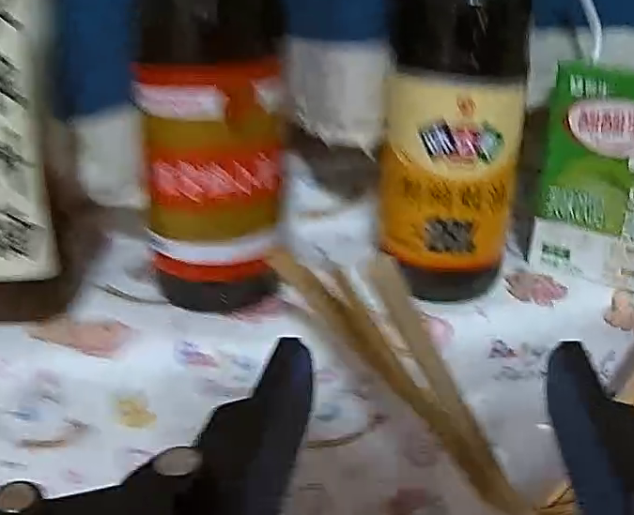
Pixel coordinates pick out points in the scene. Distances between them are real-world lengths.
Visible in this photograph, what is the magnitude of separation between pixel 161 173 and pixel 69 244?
0.066m

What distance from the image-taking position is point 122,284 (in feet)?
0.857

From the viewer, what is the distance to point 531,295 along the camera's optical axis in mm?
260

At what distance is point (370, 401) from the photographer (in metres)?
0.249

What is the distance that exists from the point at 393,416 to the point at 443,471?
0.054 metres

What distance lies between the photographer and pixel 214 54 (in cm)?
20.2

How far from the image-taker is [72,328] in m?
0.229

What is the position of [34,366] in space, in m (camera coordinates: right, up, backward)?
(-0.115, -0.045, -0.210)

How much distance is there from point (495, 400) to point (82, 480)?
0.651 feet

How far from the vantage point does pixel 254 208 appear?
23.2 centimetres

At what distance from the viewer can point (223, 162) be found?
0.217 m

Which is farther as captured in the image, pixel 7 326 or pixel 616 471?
pixel 7 326

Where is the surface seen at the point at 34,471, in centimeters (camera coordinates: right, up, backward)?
(-13.2, -9.8, -22.9)

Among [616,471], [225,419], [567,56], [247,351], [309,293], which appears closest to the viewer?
[616,471]

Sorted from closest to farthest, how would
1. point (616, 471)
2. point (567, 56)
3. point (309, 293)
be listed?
point (616, 471) < point (309, 293) < point (567, 56)

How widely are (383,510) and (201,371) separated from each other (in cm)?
13.3

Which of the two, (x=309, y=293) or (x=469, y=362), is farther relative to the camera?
(x=469, y=362)

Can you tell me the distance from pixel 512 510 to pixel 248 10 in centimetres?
21.4

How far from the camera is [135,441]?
23.1cm

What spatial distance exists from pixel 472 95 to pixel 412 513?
0.218m

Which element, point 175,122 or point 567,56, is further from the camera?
point 567,56

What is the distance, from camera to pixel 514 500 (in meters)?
0.200

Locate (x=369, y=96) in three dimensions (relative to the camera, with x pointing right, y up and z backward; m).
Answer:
(0.022, 0.072, -0.249)
